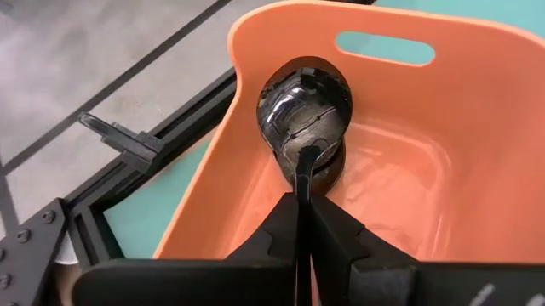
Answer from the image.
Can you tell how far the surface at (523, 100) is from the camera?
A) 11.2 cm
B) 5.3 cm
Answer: A
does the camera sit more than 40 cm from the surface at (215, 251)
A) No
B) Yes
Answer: A
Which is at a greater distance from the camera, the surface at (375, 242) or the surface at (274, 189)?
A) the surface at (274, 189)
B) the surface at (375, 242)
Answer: A
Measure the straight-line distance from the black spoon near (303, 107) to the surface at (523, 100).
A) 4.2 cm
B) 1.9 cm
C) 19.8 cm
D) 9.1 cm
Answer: D
